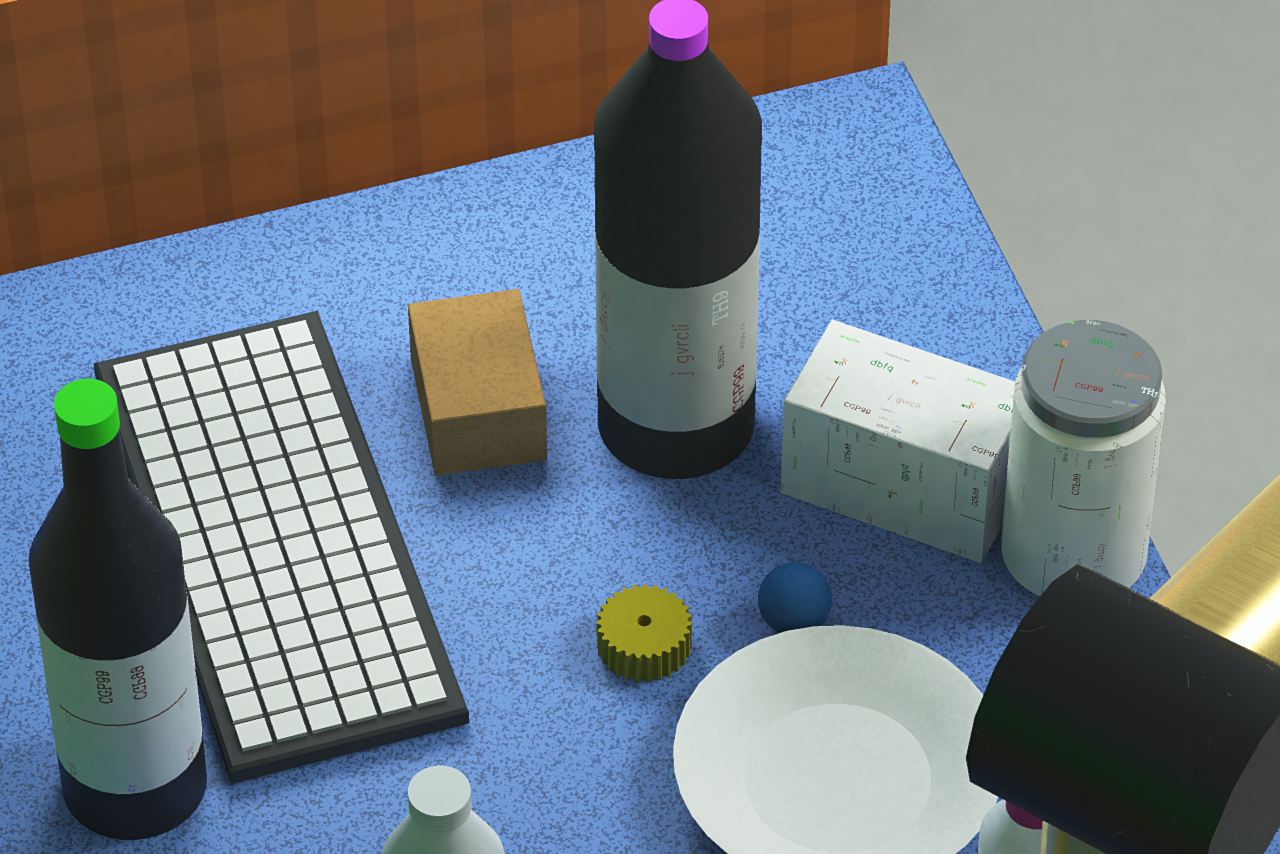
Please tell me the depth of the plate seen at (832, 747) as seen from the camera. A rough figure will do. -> ~261cm
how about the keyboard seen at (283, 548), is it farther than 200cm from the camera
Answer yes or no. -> yes
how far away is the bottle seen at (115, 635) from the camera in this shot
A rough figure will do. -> ~245cm
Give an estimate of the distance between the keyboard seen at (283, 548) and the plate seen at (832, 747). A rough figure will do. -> ~32cm
